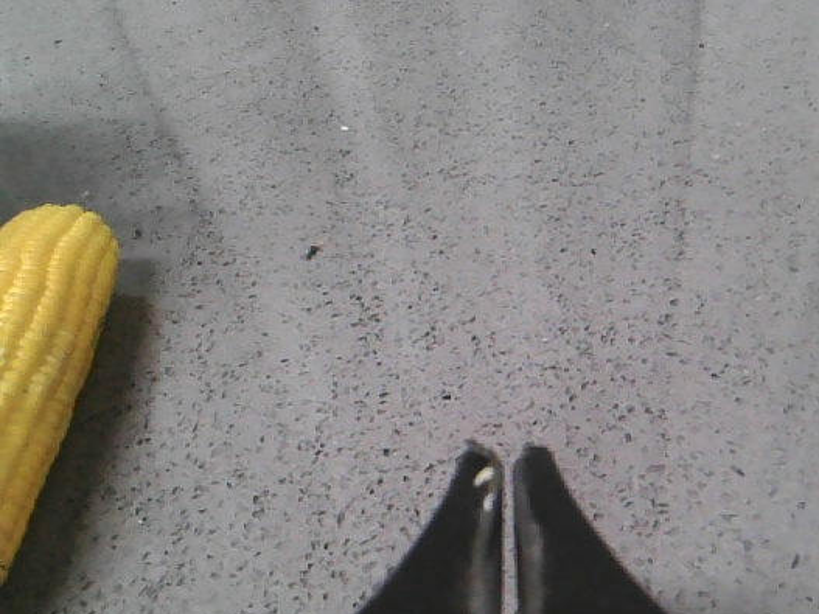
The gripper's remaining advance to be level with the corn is 15 cm.
